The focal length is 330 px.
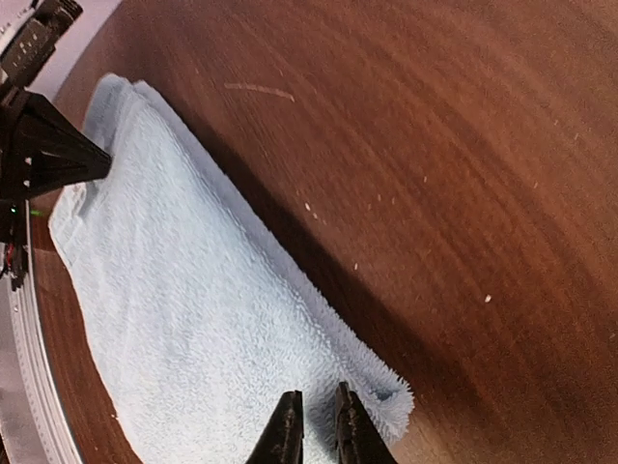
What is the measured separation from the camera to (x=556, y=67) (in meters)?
0.101

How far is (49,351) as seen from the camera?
253 mm

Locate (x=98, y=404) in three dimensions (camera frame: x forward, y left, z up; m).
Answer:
(0.198, 0.173, -0.140)

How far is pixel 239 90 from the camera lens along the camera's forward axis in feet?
0.568

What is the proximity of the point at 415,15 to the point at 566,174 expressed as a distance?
10.3cm

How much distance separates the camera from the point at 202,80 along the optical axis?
19.1cm

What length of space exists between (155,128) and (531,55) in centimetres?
21.0

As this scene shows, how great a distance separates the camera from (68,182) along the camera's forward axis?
0.624 ft

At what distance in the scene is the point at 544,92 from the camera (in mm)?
103

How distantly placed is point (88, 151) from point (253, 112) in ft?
0.413

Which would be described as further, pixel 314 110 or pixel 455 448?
pixel 314 110

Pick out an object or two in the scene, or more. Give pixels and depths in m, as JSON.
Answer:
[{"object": "towel", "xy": [193, 319], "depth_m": 0.148}]

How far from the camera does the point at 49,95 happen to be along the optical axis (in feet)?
1.218

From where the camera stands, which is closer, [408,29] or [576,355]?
[576,355]

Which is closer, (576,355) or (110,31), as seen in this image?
(576,355)

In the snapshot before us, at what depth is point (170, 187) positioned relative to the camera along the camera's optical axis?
0.171 m

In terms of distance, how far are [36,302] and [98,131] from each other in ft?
0.764

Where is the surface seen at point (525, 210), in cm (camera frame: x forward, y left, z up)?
(10.3, -7.8, 0.7)
